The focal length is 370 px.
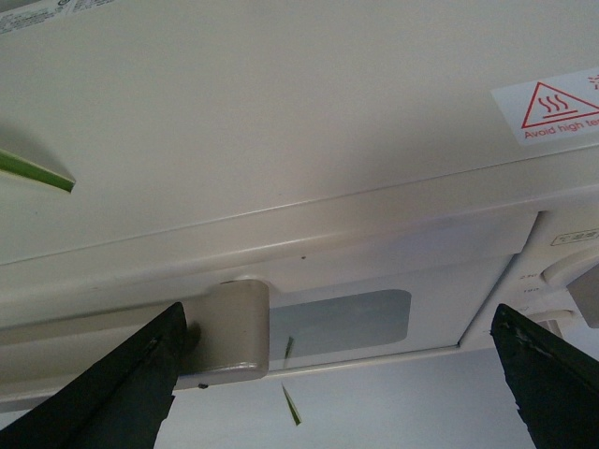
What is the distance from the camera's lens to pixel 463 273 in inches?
4.99

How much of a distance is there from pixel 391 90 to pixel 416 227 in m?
0.049

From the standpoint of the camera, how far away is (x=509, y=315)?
0.093 meters

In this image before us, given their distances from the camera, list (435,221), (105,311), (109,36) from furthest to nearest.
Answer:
(109,36) > (105,311) > (435,221)

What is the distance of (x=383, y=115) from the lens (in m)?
0.113

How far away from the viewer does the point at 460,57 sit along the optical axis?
119mm

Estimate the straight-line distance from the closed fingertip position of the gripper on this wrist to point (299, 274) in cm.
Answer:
1.7

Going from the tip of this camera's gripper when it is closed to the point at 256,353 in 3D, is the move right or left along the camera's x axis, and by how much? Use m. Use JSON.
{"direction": "left", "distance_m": 0.019}

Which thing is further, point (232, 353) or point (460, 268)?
point (460, 268)

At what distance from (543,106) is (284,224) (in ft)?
0.260

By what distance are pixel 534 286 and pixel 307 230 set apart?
0.328 ft

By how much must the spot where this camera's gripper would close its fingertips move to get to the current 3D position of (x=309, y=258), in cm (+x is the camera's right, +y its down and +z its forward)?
(-0.5, -1.4, 0.5)

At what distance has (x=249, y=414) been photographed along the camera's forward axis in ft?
0.889

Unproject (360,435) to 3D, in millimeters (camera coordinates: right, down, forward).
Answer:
(41, 140, 250)

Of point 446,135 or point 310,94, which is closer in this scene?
point 446,135

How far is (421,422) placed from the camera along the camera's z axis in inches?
9.70

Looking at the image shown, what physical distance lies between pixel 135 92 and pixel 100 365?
0.114m

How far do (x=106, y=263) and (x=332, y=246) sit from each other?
66mm

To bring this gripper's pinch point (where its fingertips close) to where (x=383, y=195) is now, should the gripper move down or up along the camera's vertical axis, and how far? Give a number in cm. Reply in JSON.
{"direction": "up", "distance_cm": 3.2}

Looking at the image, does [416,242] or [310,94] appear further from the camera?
[310,94]

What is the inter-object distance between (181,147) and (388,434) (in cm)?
22.7

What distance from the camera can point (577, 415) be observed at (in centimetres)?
7.3

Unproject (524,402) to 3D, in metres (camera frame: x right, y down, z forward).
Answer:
(0.053, 0.041, 0.087)

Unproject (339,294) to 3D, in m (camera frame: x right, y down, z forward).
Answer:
(0.014, 0.023, 0.133)

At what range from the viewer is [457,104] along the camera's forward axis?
0.359 feet

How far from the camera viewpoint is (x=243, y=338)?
10.1cm

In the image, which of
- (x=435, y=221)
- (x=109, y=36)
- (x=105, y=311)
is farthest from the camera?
(x=109, y=36)
